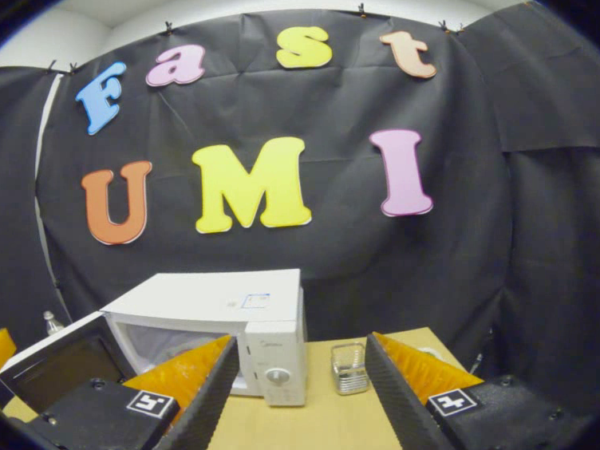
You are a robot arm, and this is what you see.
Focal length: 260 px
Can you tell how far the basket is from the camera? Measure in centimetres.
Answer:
About 49.5cm
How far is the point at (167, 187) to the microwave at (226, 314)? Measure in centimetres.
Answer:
About 53.8cm
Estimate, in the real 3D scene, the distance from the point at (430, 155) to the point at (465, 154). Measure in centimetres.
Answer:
About 15.6cm
